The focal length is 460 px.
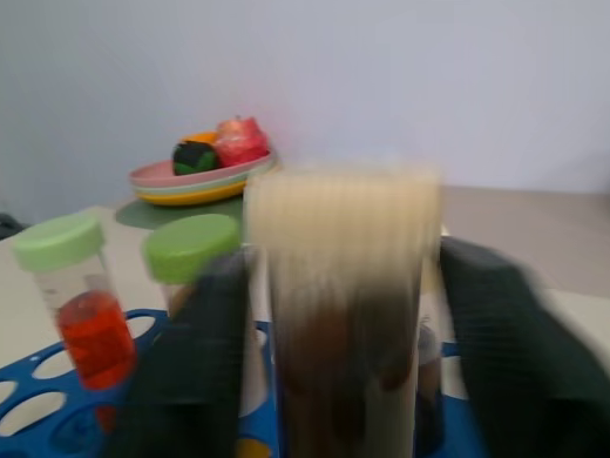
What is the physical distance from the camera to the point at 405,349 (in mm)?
92

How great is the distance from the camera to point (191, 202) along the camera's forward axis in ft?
1.906

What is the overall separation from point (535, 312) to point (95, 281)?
172mm

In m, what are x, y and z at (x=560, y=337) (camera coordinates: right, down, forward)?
(0.038, 0.016, 0.069)

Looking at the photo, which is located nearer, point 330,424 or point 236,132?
point 330,424

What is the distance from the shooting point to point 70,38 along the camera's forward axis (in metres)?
0.809

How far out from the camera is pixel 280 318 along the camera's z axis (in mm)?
93

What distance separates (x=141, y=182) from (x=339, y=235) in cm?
56.0

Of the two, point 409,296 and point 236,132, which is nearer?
point 409,296

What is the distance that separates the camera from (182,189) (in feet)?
1.855

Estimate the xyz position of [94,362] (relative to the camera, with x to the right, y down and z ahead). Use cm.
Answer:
(-9.2, 5.8, 19.9)

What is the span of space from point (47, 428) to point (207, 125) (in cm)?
60.3

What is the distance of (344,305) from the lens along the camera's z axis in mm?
85

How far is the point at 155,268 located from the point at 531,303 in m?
0.120

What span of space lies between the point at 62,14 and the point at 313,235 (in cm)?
91.1

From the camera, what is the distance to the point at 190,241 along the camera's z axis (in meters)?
0.158

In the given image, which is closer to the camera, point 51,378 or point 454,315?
point 454,315

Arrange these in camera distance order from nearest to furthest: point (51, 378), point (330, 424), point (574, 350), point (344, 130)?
point (574, 350) < point (330, 424) < point (51, 378) < point (344, 130)

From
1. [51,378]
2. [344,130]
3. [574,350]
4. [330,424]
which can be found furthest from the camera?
[344,130]

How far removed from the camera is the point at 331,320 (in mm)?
86

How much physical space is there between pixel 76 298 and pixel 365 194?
6.13 inches

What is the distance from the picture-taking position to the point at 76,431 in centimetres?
18.2

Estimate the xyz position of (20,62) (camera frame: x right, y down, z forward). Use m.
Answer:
(-0.556, -0.325, 0.894)
